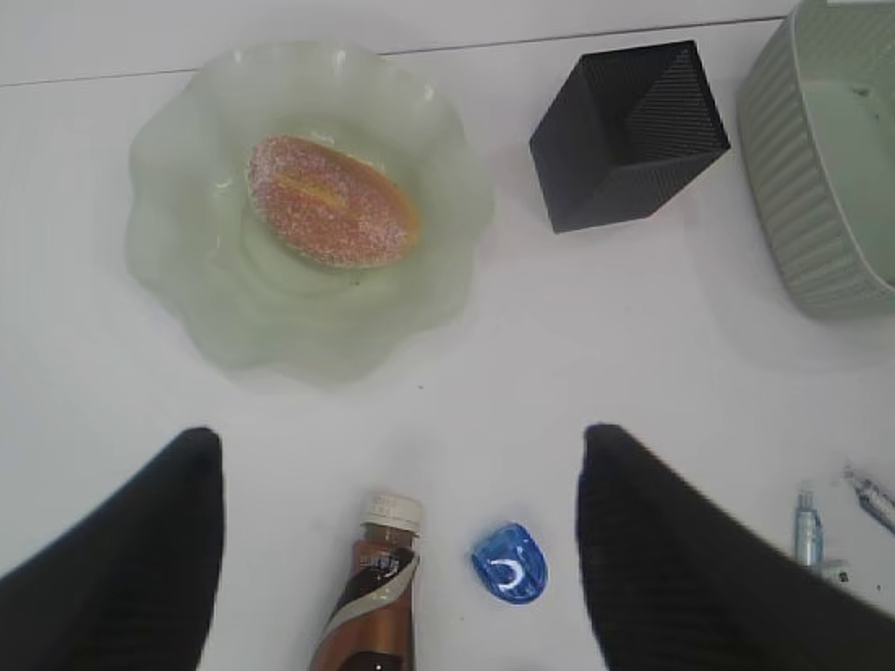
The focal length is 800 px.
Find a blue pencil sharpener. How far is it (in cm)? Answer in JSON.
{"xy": [511, 559], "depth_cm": 45.8}
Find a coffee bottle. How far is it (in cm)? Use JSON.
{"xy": [375, 618], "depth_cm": 41.5}
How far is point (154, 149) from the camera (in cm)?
47.6
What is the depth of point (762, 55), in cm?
53.8
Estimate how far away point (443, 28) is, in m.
0.58
